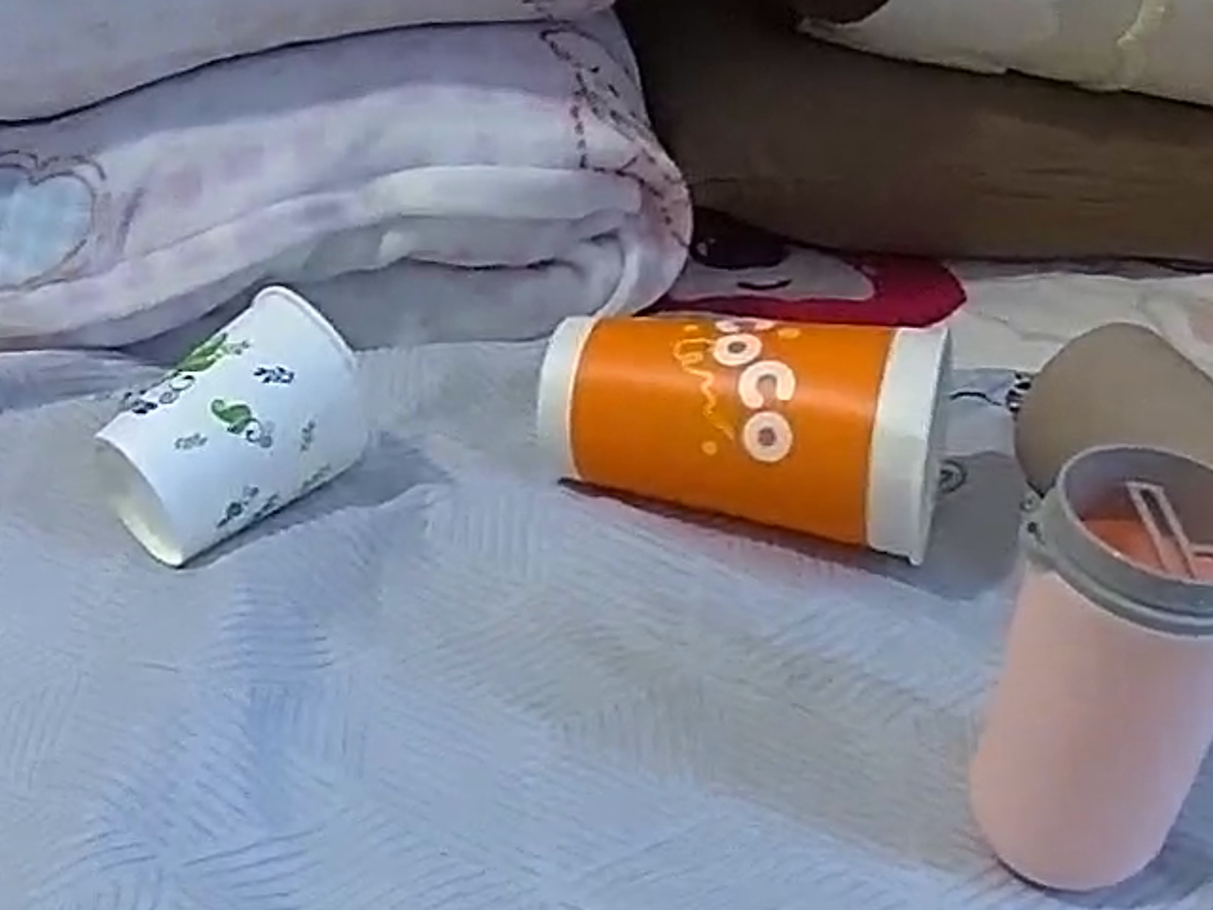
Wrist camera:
> how wide is the orange cup, more than 15 centimeters?
1: Yes
2: No
2
> How far do you reckon the light blue cloth near (474,812) is from the orange cup near (800,427)?
1: 27.2 centimeters
2: 16.4 centimeters
3: 74.8 centimeters
4: 45.1 centimeters
2
